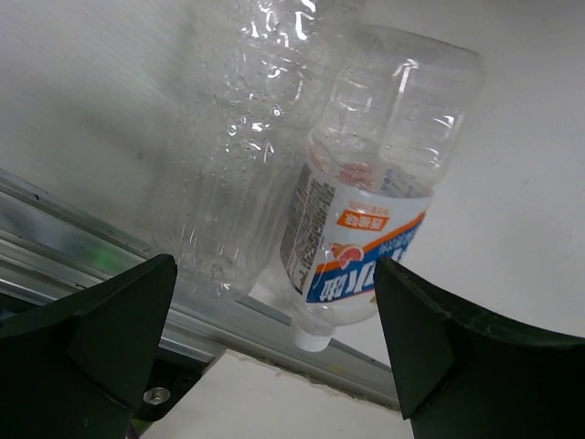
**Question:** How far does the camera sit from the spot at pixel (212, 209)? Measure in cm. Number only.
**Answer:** 21.9

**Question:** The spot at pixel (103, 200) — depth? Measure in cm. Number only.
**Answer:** 19.9

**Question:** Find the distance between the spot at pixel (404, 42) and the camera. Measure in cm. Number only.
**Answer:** 19.8

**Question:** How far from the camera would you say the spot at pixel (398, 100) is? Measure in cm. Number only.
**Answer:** 21.5

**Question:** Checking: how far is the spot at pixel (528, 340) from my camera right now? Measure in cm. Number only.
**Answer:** 6.2

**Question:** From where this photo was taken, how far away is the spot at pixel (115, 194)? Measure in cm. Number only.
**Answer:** 19.9

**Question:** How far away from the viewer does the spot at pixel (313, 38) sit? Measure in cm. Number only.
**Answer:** 18.4

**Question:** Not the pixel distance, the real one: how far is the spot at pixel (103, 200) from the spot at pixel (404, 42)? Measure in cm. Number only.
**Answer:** 19.0

